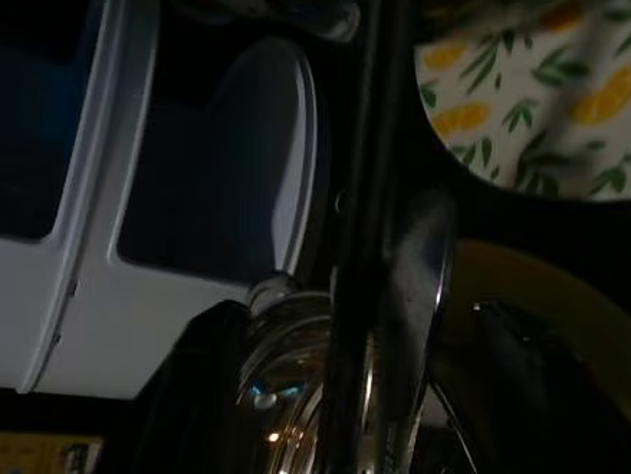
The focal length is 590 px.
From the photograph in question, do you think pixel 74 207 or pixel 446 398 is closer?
pixel 446 398

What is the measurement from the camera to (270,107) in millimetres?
336

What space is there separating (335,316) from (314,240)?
0.17 meters

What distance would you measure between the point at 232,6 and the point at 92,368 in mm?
236

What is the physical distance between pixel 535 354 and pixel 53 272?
8.23 inches

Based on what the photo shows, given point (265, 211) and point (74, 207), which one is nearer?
point (74, 207)

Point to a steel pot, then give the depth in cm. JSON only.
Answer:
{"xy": [285, 464], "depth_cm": 16.8}

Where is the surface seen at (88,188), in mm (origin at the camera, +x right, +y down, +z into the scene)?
(-92, -19, 233)

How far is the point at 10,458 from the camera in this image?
48.8 cm

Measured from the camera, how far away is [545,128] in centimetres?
17.0

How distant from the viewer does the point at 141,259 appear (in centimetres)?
25.1

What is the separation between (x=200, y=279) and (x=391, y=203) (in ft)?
0.55

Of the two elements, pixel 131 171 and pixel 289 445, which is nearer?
pixel 289 445

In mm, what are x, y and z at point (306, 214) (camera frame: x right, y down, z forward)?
(-4, -10, 275)

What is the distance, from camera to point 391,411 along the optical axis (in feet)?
0.32

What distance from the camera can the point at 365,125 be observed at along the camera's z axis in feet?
0.34

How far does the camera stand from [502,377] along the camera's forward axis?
0.08 m

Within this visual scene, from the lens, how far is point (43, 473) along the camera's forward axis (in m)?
0.50
